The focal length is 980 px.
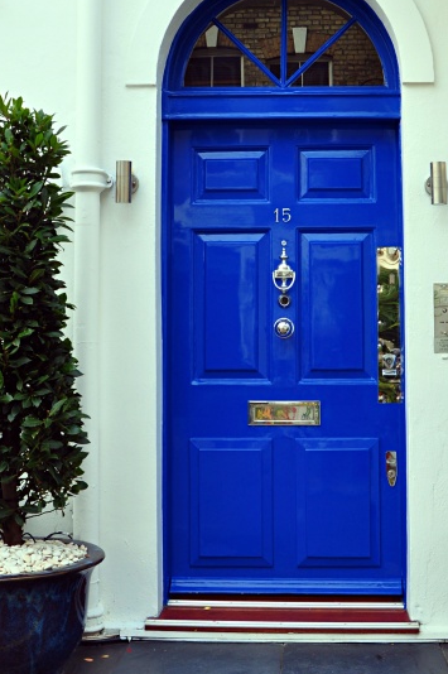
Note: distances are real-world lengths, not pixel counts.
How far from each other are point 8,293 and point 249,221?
1.34 meters

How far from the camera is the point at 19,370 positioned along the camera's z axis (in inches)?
167

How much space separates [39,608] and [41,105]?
93.0 inches

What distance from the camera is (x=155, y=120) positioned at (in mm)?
4820

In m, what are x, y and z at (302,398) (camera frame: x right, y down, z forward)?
(0.39, 0.31, 4.98)

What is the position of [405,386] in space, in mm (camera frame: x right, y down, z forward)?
(875, 240, 4738)

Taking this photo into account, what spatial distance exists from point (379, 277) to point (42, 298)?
5.53ft

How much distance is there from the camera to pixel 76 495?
4.53 m

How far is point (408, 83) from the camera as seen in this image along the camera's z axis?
4.66 metres

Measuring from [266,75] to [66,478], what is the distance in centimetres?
225

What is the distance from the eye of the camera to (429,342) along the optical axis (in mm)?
4674

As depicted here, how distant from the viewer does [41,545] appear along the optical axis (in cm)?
445

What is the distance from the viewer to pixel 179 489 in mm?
5048

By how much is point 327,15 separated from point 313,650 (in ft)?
10.3

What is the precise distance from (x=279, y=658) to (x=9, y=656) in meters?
1.18

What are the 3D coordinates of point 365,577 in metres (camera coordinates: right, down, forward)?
(0.70, 1.19, 4.97)

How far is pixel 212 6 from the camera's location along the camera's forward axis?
16.6 ft

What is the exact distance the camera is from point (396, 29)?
4.66m
